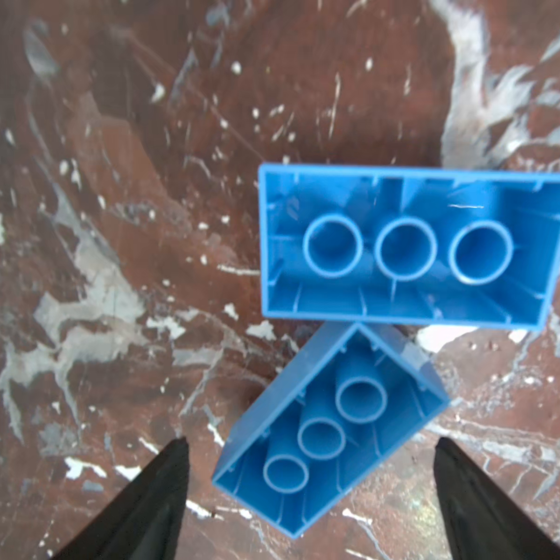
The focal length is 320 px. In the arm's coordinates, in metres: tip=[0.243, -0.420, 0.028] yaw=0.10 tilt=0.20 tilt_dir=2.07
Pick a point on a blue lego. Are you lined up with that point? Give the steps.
Blue lego: at (407, 246)
Going straight down, the gripper lands at: (307, 460)
Error right in the image ≈ 0.023 m
Error up in the image ≈ 0.061 m
Image right, in the arm's axes = (cos(yaw), sin(yaw)) = (cos(0.10), sin(0.10)) = (0.995, 0.100)
Image up, in the arm's axes = (-sin(yaw), cos(yaw)) = (-0.100, 0.995)
Move = error right · image right + error up · image up = 0.023 · (0.995, 0.100) + 0.061 · (-0.100, 0.995) = (0.017, 0.063) m
Target = tip + move = (0.243, -0.420) + (0.017, 0.063) = (0.260, -0.357) m
Length of the move = √(0.017² + 0.063²) = 0.065 m
Lined up (within 0.02 m)? 0.065 ≥ 0.02, so no
